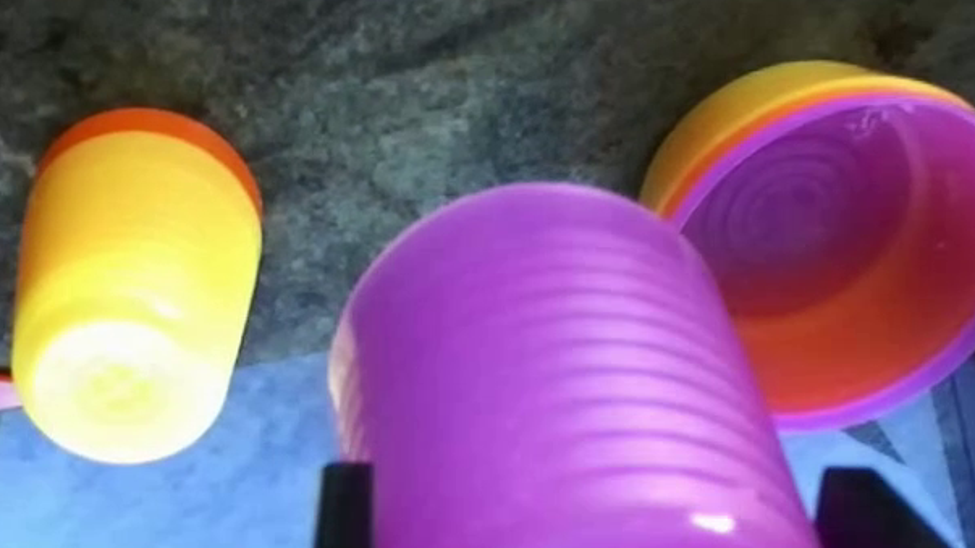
- How wide should I open the fingers to get around the yellow cup at <139, 227>? Roughly is fine. Don't use digits.
- Seven centimetres
- What distance is the yellow cup at <139, 227> from the camera at? Roughly is fine. Don't use digits.
- Thirty-three centimetres
